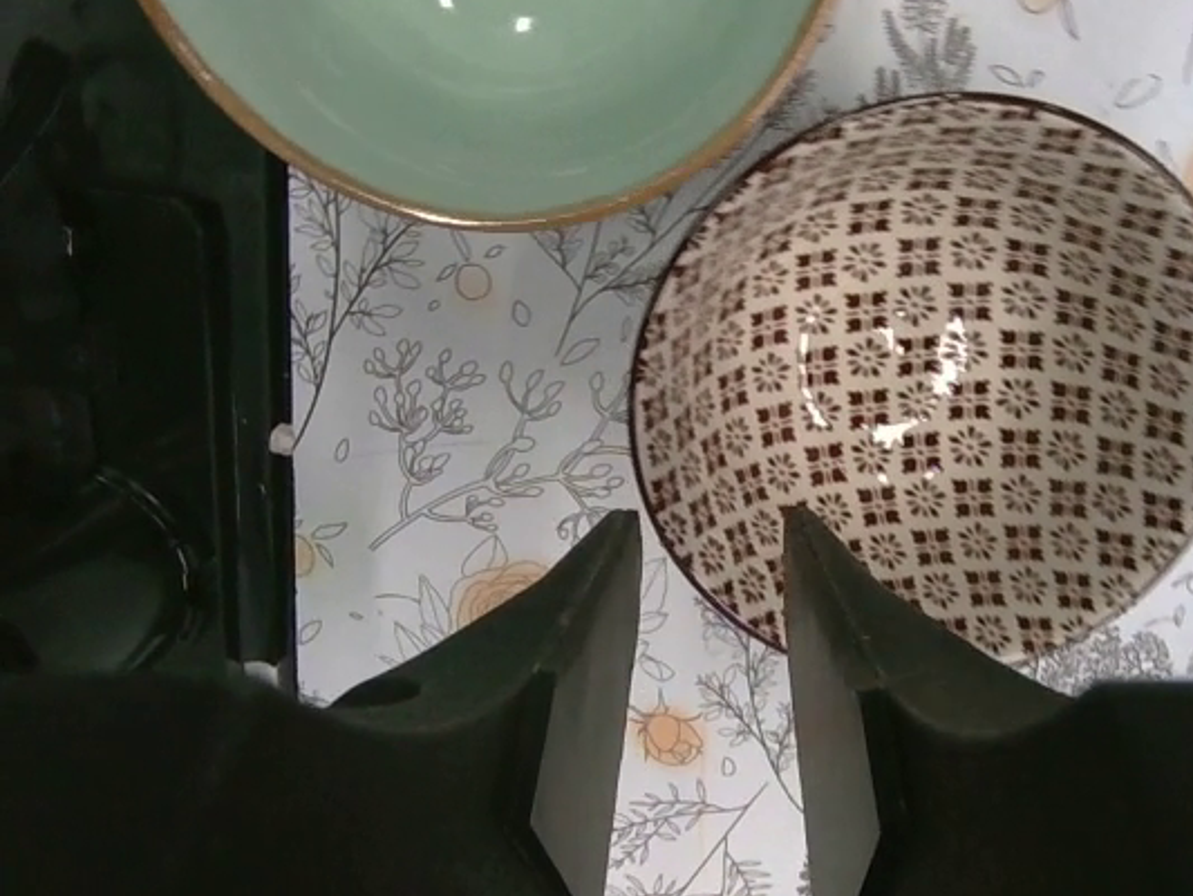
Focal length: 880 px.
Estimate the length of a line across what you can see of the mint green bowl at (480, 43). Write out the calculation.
Actual size ≈ 10.2 cm
Edge pixels: (171, 45), (809, 45)
Apparent size = 809 - 171 = 638 px
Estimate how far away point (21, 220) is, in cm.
21.1
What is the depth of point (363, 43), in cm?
17.2
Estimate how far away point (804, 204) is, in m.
0.183
